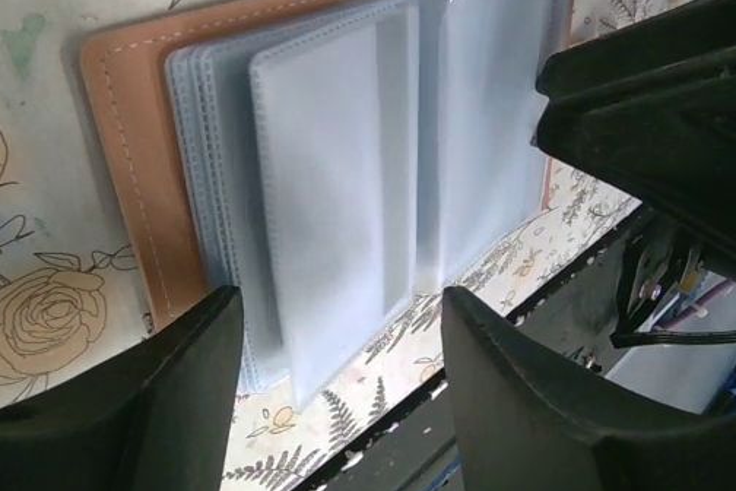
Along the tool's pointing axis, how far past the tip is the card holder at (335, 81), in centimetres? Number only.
3.1
